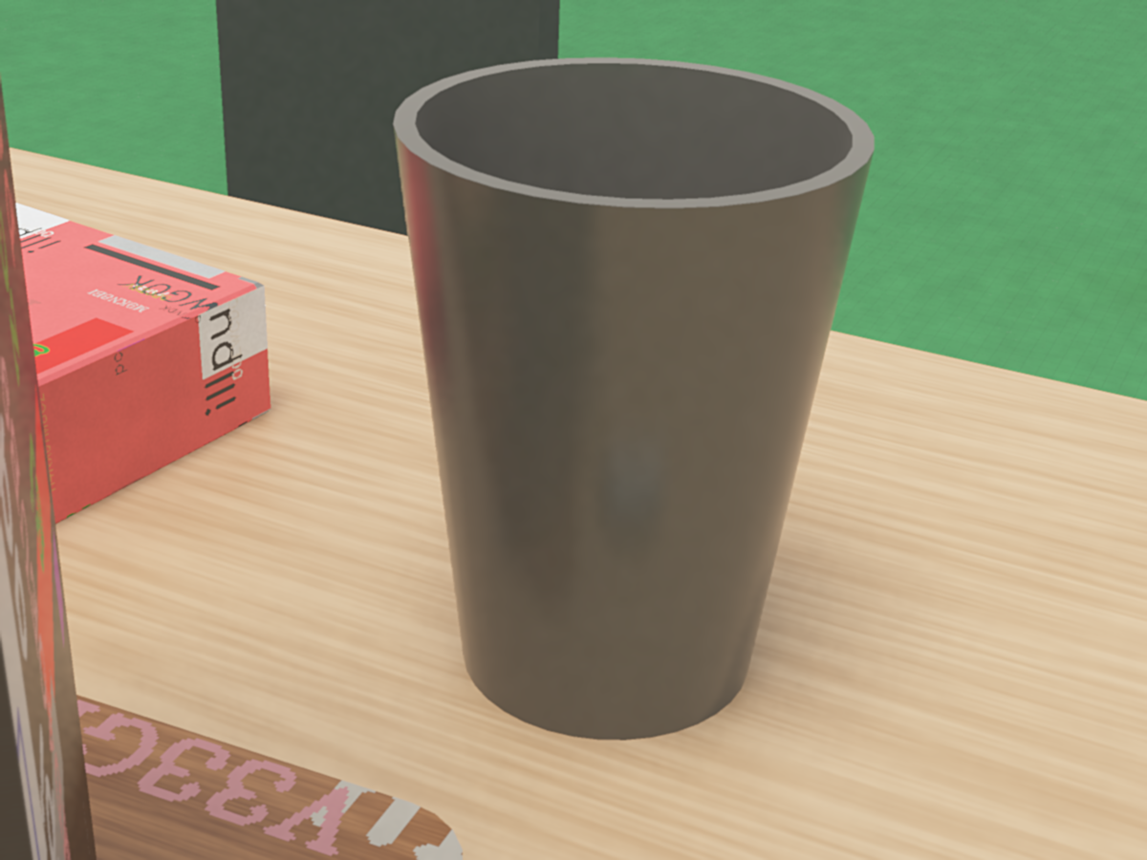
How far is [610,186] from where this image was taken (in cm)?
27.8

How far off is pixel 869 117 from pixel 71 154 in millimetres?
1458

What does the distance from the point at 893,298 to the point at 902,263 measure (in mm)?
143

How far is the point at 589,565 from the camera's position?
24.6 centimetres

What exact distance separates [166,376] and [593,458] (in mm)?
123

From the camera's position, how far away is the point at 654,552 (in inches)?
9.63

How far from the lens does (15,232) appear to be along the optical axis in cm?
18.4

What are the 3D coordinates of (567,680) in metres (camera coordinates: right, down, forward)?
(-0.001, 0.038, 0.259)

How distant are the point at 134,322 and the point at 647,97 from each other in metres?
0.11

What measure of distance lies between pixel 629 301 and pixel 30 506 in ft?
0.29

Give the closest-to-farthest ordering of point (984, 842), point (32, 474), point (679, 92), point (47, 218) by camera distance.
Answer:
point (32, 474) → point (984, 842) → point (679, 92) → point (47, 218)

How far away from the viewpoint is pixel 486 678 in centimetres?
27.0

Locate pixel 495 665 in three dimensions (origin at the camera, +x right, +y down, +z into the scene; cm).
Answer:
(-1.2, 3.6, 26.6)

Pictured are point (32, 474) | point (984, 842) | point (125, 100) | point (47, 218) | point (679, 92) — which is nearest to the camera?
point (32, 474)

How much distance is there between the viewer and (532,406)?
0.23 meters

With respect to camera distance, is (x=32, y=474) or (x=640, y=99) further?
(x=640, y=99)

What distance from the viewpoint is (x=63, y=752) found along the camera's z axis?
0.17 m

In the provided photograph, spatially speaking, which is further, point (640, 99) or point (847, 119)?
point (640, 99)

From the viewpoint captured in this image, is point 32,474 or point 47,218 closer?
point 32,474

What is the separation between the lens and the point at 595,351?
226 millimetres

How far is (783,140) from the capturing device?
10.37 inches

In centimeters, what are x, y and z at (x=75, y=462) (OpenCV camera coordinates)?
(-9.1, 0.6, 31.4)

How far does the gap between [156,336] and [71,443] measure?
2.6 centimetres
